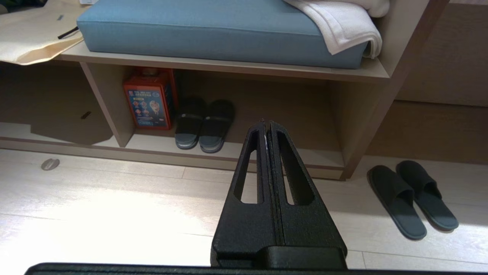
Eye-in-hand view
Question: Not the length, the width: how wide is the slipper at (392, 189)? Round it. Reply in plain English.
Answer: Measured across, the slipper at (392, 189) comes to 10 cm.

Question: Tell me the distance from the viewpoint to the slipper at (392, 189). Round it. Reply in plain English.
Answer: The slipper at (392, 189) appears at a camera distance of 82 cm.

